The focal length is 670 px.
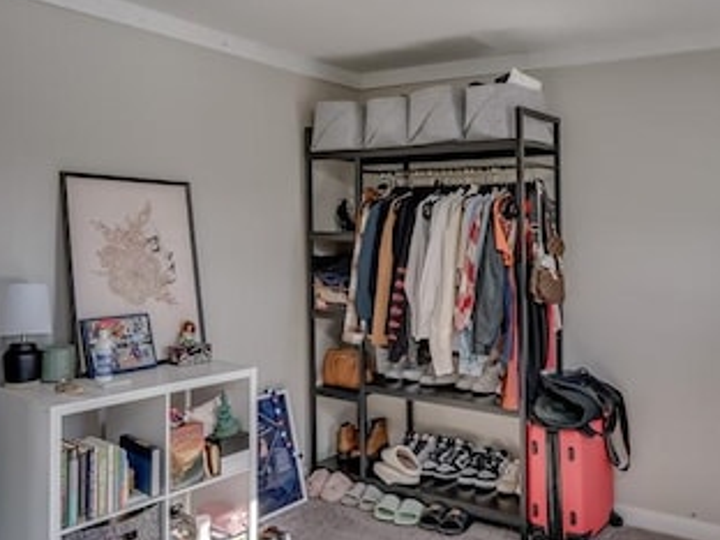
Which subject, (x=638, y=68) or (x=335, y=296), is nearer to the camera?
(x=638, y=68)

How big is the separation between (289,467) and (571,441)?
1383 millimetres

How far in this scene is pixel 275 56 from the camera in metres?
3.41

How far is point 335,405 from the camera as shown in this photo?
3852 millimetres

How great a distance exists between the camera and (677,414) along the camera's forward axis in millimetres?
2943

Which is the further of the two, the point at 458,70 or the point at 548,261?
the point at 458,70

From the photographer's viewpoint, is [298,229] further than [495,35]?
Yes

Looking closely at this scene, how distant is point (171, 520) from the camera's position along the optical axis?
8.89 ft

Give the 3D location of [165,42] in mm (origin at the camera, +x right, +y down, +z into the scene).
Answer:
(-812, -979, 2983)

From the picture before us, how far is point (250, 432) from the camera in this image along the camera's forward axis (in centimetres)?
287

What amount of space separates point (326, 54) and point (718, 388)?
2489 mm

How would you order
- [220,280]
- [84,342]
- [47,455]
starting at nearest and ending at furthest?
[47,455] → [84,342] → [220,280]

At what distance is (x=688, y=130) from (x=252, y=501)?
2.47 meters

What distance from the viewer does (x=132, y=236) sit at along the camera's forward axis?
113 inches

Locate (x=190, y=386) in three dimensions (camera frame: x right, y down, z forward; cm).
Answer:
(-60, 42, 261)

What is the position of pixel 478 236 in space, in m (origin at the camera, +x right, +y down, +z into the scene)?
(0.55, -0.16, 3.01)

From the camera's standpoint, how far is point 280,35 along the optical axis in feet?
10.4

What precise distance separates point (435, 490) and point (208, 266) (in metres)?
1.53

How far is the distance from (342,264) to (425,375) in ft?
2.54

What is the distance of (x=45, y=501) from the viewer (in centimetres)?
227

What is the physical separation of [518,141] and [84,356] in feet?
6.32

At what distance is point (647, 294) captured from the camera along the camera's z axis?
2.99 meters

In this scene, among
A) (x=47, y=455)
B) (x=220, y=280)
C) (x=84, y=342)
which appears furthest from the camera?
(x=220, y=280)
